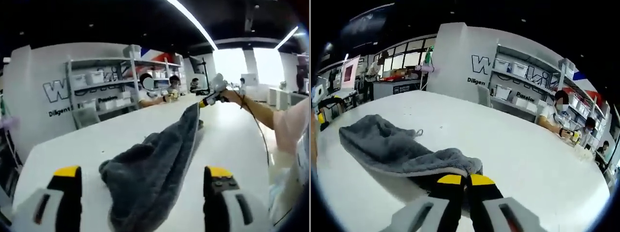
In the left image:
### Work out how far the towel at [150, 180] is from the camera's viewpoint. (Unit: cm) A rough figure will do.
around 23 cm

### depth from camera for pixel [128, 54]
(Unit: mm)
around 2702 mm

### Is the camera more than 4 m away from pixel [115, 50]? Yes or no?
no

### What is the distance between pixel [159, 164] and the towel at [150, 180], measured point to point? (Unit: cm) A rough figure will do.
around 6 cm

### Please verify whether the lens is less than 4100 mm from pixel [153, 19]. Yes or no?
yes

